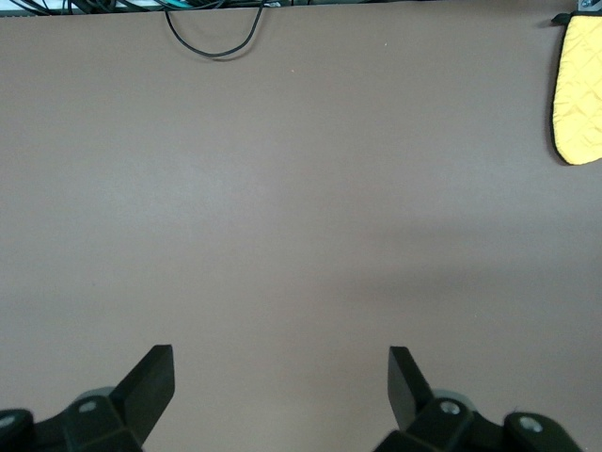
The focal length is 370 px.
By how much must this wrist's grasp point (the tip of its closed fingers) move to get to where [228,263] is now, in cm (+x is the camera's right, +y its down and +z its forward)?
(-11.8, -0.6, 45.2)

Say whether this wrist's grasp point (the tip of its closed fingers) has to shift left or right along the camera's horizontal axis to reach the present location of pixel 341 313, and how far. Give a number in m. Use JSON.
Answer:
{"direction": "right", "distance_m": 0.074}

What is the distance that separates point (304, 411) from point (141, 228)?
16.55 inches

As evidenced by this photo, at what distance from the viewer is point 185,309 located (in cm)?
62.1

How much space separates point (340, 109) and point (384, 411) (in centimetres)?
51.8

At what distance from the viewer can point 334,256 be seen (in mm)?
612

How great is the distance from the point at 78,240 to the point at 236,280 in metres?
0.279

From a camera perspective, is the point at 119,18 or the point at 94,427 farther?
the point at 119,18

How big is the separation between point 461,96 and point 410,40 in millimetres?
125

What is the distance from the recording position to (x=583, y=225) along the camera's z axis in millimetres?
604

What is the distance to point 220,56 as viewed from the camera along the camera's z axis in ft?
1.969

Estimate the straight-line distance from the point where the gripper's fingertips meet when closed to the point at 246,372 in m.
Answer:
0.504

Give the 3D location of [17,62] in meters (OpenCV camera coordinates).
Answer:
(-0.479, -0.280, 0.606)

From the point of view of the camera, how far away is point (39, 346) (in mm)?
629

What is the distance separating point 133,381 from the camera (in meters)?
0.122

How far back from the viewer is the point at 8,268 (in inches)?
24.52

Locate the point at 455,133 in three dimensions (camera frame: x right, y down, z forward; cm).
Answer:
(25.1, -16.0, 60.0)

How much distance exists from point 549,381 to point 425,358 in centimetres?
21.7

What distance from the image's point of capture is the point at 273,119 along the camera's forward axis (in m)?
0.603

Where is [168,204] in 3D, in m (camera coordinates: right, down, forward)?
(-0.228, -0.043, 0.613)

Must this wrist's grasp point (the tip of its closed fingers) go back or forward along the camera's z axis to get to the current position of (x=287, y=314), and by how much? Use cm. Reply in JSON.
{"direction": "forward", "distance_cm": 45.4}

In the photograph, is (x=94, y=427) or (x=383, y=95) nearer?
(x=94, y=427)

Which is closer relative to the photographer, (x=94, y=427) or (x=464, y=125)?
(x=94, y=427)

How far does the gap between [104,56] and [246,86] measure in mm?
244

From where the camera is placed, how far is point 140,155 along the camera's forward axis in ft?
2.001
